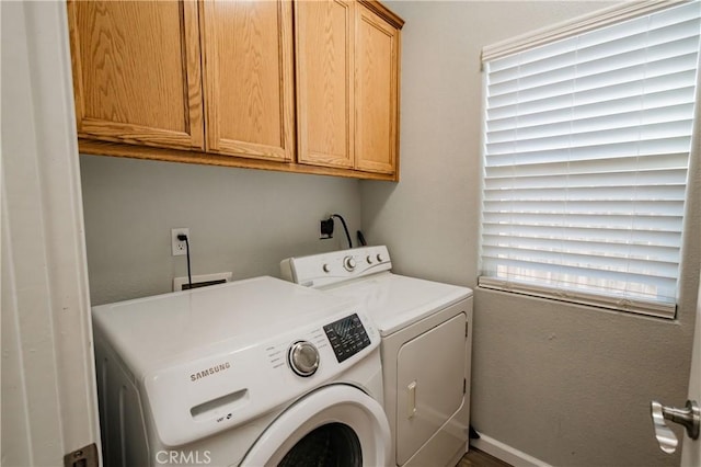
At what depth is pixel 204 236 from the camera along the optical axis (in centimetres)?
143

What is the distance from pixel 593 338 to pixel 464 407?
0.68 m

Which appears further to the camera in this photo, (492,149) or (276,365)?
(492,149)

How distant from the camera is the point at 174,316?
0.95 meters

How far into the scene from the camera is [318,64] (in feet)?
4.60

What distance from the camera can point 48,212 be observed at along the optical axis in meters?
0.38

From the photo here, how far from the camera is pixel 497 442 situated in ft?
5.31

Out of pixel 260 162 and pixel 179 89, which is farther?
pixel 260 162

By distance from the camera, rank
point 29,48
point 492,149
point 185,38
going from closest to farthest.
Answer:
point 29,48 → point 185,38 → point 492,149

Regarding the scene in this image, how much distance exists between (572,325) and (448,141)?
107 cm

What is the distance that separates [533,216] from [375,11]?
53.4 inches

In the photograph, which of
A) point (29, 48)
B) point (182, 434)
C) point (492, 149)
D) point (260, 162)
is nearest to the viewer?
point (29, 48)

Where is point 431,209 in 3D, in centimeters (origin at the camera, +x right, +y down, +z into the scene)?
(47, -14, 181)

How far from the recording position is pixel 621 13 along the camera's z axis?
1.18 m

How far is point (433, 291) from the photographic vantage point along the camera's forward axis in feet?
5.07

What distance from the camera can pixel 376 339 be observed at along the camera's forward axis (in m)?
1.02

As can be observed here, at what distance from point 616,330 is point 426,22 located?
178 centimetres

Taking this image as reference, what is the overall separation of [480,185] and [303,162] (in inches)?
36.3

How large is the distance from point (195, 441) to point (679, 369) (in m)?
1.63

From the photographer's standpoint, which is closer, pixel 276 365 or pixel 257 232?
pixel 276 365

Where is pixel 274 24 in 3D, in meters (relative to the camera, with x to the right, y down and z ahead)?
(-0.30, -0.83, 1.22)

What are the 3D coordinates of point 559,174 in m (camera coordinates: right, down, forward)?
(0.94, -0.27, 1.39)

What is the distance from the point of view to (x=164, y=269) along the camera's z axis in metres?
1.33
